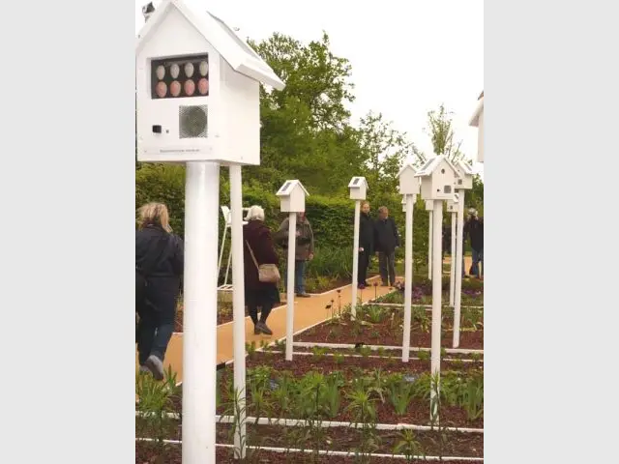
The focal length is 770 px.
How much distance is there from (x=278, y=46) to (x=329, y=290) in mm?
10771

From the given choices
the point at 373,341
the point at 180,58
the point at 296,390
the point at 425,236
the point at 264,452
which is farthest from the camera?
the point at 425,236

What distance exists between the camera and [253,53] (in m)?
3.98

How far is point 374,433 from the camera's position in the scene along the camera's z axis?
493cm

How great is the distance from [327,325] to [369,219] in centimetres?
460

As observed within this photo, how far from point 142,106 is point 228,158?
1.62 feet

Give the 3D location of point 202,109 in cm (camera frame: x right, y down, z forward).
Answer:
(-51, -59, 369)

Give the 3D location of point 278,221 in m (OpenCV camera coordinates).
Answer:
(-0.61, -0.20, 14.90)

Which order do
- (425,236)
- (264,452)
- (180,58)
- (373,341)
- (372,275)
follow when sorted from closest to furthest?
(180,58)
(264,452)
(373,341)
(425,236)
(372,275)

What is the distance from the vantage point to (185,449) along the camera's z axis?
397cm

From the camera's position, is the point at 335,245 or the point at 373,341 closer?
the point at 373,341

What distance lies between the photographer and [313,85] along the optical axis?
22469 millimetres

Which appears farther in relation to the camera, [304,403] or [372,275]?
[372,275]

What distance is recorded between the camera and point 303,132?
65.3 ft

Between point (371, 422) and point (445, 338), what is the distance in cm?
445

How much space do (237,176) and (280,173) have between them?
13.8 meters

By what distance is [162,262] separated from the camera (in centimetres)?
656

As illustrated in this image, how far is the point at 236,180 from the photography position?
441 cm

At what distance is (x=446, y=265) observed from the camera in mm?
20609

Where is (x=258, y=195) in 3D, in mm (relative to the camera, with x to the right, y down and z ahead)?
(-936, -669, 14141)

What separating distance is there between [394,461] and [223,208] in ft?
18.8

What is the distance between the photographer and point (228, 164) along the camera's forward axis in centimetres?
398

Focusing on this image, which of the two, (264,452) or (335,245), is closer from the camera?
(264,452)
